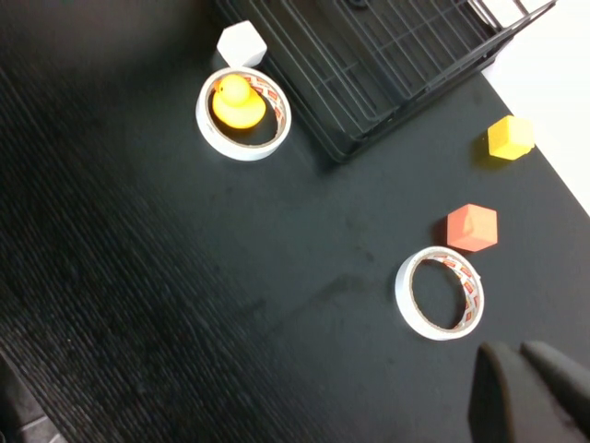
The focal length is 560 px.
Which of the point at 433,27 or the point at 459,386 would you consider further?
the point at 433,27

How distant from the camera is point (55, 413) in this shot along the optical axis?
1.382 feet

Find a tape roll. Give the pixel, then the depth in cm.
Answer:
(440, 293), 57.6 cm

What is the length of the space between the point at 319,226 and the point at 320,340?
0.110m

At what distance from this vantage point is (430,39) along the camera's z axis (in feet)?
2.172

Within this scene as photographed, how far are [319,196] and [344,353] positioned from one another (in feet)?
0.505

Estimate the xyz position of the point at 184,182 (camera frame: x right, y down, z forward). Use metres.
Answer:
(-0.099, -0.047, 0.508)

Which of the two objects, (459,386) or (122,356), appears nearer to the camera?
(122,356)

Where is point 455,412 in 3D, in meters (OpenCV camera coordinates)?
(0.156, 0.172, 0.543)

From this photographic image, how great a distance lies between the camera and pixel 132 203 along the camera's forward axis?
48.5 cm

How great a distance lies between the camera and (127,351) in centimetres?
45.0

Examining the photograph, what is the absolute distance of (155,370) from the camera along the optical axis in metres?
0.454

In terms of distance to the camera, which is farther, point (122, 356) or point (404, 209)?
point (404, 209)

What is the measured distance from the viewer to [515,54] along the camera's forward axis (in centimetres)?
66.8

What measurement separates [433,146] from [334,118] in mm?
137

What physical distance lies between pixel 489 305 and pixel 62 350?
16.50 inches

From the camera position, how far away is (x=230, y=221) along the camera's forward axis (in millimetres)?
513

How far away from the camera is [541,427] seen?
0.084 meters
